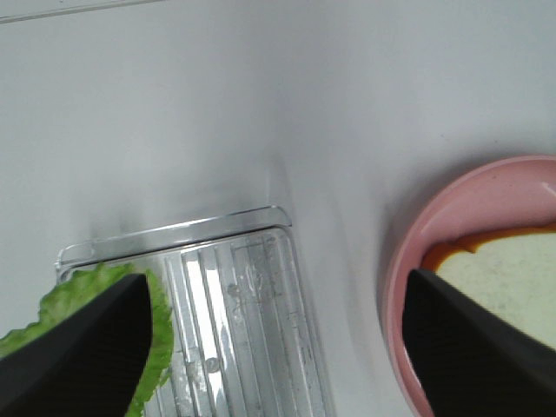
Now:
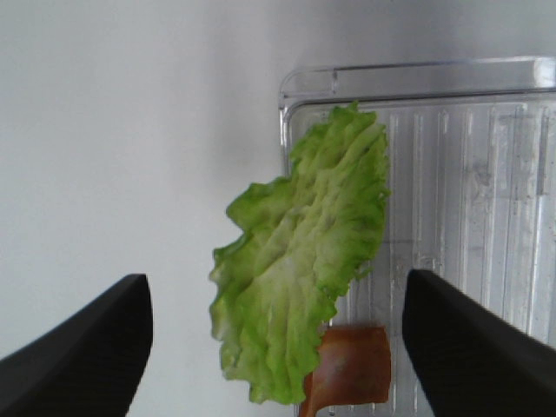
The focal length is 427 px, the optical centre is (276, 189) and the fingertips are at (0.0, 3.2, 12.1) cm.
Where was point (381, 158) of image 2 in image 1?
[155, 290]
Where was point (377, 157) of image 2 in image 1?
[151, 290]
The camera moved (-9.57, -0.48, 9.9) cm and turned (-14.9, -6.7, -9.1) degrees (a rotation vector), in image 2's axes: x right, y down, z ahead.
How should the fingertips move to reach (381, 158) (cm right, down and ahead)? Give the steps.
Same point in image 1: (155, 290)
Lens distortion: small
Corrected for the turn = (155, 290) rotated by (14.9, 6.7, 9.1) degrees = (204, 161)
Shift in x = 204 - 381 = -177 px
Pixels from centre = 204 - 276 = -72 px
Depth = (focal length * move right - pixels from centre * move ahead) / shift = (427 * (-9.57) - (-72) * 9.9) / (-177) = (-4086.39 - (-712.8)) / (-177) = -3373.59 / (-177) = 19.1 cm
Right of the camera = (x - centre x) * depth / focal length = (381 - 276) * 19.1 / 427 = 4.7 cm
Down from the camera = (y - centre y) * depth / focal length = (158 - 189) * 19.1 / 427 = -1.4 cm
Offset = (right, down, depth) - fingertips = (4.7, -1.4, 19.1) - (0.0, 3.2, 12.1) = (4.7, -4.6, 7.0) cm
Would closing now pinch that exact spot? no
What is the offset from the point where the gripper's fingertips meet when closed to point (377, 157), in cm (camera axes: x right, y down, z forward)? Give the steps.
Same point in image 1: (151, 290)
Lens distortion: small
Corrected for the turn = (151, 290) rotated by (14.9, 6.7, 9.1) degrees = (201, 160)
Shift in x = 201 - 377 = -176 px
Pixels from centre = 201 - 276 = -75 px
Depth = (focal length * move right - pixels from centre * move ahead) / shift = (427 * (-9.57) - (-75) * 9.9) / (-176) = (-4086.39 - (-742.5)) / (-176) = -3343.89 / (-176) = 19.0 cm
Right of the camera = (x - centre x) * depth / focal length = (377 - 276) * 19.0 / 427 = 4.5 cm
Down from the camera = (y - centre y) * depth / focal length = (157 - 189) * 19.0 / 427 = -1.4 cm
Offset = (right, down, depth) - fingertips = (4.5, -1.4, 19.0) - (0.0, 3.2, 12.1) = (4.5, -4.6, 6.9) cm
Would closing now pinch that exact spot? no
